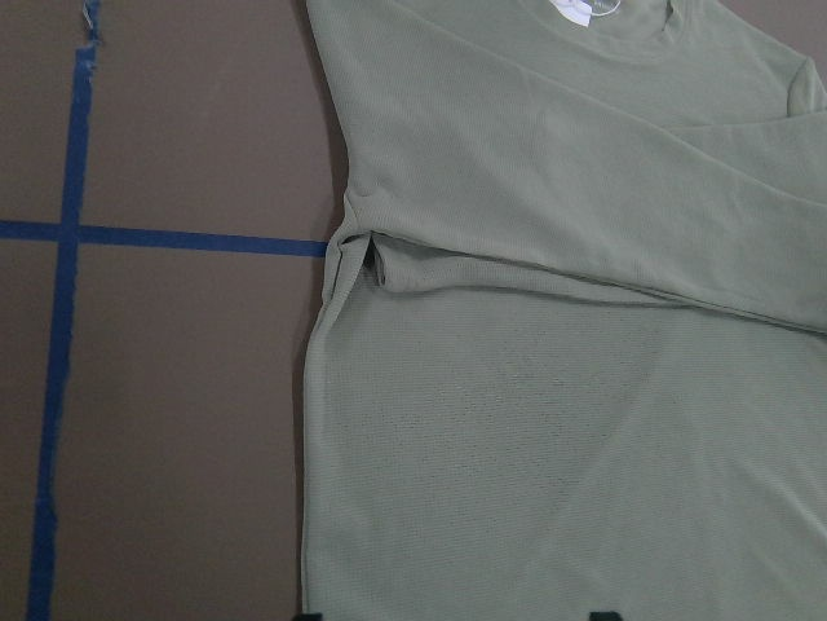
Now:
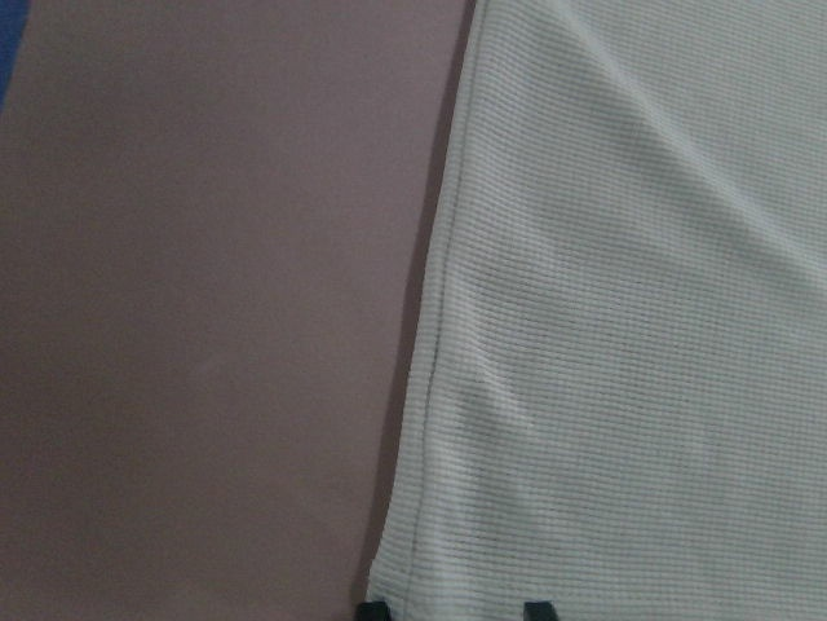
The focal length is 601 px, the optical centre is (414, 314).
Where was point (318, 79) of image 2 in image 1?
out of view
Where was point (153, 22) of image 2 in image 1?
out of view
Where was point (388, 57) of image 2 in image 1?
out of view
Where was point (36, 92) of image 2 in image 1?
out of view
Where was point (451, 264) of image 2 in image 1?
out of view
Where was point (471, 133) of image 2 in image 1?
out of view
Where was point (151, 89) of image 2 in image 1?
out of view
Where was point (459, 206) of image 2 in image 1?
out of view
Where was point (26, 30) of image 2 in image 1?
out of view
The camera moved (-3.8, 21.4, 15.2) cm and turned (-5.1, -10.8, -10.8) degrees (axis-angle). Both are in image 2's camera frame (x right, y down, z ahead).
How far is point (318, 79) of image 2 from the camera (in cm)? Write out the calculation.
Match in image 1: out of view, so can't triangulate
Estimated depth ≈ 16.8 cm
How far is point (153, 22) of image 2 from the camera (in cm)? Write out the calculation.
Match in image 1: out of view, so can't triangulate
Estimated depth ≈ 15.9 cm
